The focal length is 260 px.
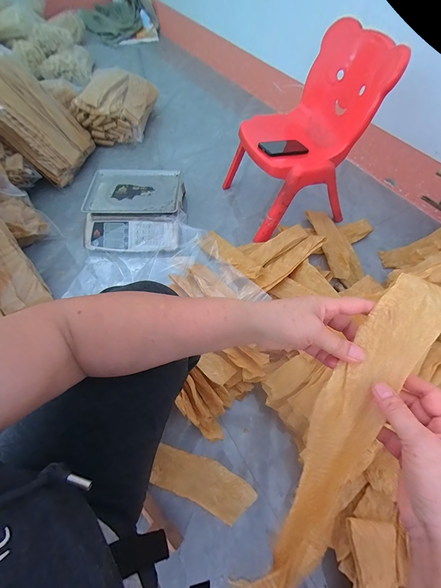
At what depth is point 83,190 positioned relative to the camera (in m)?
1.109

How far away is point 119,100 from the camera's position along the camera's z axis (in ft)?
3.882

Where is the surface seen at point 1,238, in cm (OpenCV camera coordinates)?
(-64.3, -16.4, 77.5)

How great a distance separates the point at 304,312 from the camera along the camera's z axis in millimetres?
268

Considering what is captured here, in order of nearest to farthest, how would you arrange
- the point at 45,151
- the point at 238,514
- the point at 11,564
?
the point at 11,564, the point at 238,514, the point at 45,151

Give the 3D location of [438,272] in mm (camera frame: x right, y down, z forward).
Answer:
(517, -50, 626)

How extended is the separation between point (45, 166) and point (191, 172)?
1.988 ft

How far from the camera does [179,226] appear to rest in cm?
93.4

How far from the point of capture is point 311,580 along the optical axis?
536 millimetres

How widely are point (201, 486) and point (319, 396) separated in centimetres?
48.8

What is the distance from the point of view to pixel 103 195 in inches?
38.53

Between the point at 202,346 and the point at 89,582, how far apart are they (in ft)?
0.638

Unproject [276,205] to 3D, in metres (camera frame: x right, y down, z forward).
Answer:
(0.187, -0.295, 0.873)

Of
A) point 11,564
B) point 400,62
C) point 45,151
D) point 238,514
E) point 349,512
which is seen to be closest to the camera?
point 11,564

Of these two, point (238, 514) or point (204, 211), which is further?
point (204, 211)

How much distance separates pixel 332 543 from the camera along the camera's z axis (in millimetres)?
506

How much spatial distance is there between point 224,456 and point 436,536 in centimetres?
53.3

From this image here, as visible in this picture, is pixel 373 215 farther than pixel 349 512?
Yes

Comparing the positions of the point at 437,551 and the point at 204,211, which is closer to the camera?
the point at 437,551

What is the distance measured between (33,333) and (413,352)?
1.173ft

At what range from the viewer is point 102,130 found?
1.275 meters

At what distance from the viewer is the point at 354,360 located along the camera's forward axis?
27.3cm

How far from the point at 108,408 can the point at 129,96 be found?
1.426 metres
